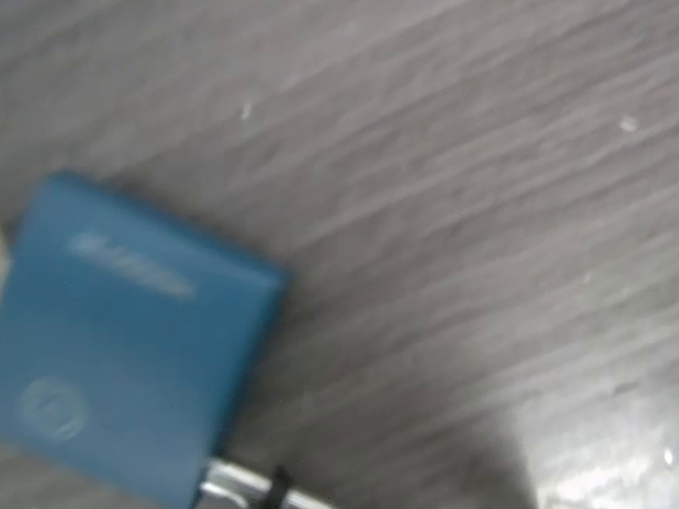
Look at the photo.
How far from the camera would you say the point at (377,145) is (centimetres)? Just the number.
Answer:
8.8
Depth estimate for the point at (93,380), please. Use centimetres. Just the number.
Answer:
7.9
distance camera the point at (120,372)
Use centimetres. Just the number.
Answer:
7.9
